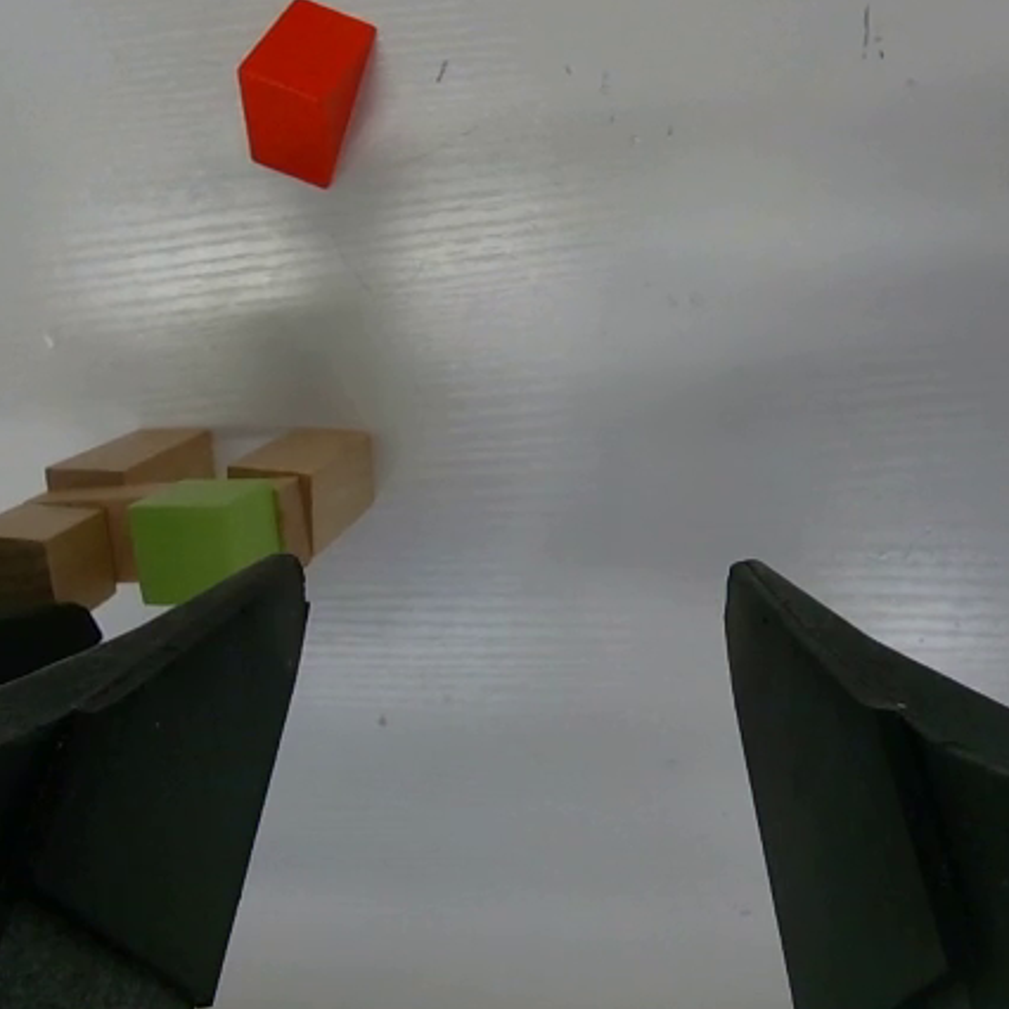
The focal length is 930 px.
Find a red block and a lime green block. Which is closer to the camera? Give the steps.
Red block: at (301, 74), depth ≈ 24.9 cm
Lime green block: at (202, 527), depth ≈ 21.3 cm
Comparison: 21.3 < 24.9
Closer to the camera: lime green block
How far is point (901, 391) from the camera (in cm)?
26.8
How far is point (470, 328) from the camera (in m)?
0.281
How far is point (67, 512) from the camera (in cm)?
24.1
